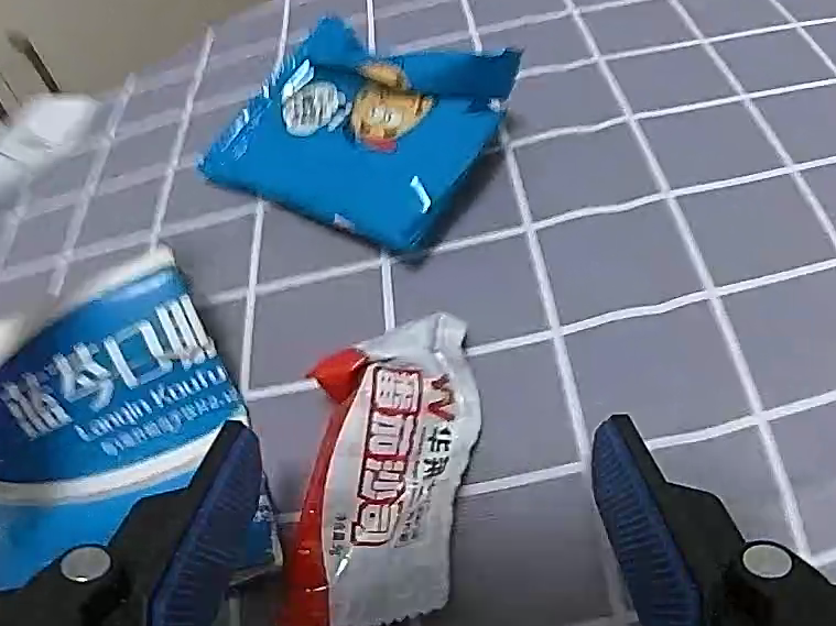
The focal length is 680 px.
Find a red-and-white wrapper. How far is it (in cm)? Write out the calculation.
Position in the image: (391, 483)
Edge pixels: (314, 466), (462, 485)
Size in pixels = sqrt((462 - 314)^2 + (485 - 466)^2) = 149 px
Real size ≈ 3.1 cm
Distance from the camera = focal length * real size / size in pixels = 680 * 3.1 / 149 = 14.1 cm
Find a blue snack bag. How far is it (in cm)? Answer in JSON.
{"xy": [358, 142], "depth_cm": 18.7}
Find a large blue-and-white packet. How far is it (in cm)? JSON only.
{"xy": [94, 439], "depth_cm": 14.9}
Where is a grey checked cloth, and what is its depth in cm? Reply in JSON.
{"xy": [810, 296], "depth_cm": 14.2}
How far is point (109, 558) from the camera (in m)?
0.073
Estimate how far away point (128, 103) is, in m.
0.274
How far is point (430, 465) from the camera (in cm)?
13.5
